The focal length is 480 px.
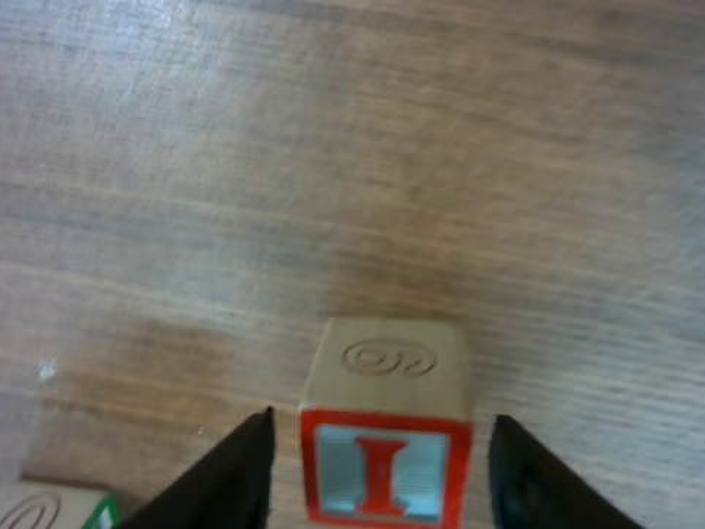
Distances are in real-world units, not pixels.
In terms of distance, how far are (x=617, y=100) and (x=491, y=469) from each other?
7.2 centimetres

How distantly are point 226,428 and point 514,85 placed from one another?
4.20 inches

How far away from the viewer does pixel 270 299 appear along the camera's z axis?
108 mm

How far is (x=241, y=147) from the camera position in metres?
0.095

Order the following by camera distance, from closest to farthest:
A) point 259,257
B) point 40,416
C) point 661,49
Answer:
point 661,49 < point 259,257 < point 40,416

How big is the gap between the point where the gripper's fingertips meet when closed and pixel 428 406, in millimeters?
19

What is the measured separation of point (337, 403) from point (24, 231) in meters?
0.083

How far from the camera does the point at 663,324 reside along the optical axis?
0.317 ft

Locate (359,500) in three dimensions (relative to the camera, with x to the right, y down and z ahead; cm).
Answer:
(0.1, 4.2, 8.5)

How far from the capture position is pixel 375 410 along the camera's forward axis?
0.079 m

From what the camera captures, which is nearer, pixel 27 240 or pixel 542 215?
pixel 542 215

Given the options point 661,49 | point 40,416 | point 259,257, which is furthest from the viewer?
point 40,416

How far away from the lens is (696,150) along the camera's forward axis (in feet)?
0.269

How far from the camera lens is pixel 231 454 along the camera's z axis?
7.4 cm

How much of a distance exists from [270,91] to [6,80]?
0.053 meters

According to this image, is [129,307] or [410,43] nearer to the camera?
[410,43]

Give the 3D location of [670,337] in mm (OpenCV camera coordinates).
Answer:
(68, 16, 98)

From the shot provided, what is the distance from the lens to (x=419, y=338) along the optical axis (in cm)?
9.9

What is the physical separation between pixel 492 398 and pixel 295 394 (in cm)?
4.8

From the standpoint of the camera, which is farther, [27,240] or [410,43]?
[27,240]

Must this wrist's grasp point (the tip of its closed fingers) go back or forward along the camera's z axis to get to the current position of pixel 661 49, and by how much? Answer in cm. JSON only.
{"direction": "back", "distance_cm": 1.8}

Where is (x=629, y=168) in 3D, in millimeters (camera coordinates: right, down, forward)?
(52, -18, 85)

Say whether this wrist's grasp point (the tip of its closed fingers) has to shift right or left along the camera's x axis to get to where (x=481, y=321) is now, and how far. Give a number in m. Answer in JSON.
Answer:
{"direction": "right", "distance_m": 0.022}

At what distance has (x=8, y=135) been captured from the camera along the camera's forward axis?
0.332 ft

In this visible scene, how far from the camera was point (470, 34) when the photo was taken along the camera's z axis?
0.264 feet

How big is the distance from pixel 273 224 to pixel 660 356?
8.9 cm

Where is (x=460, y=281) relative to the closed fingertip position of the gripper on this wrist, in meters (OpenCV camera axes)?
(0.017, -0.031, 0.005)
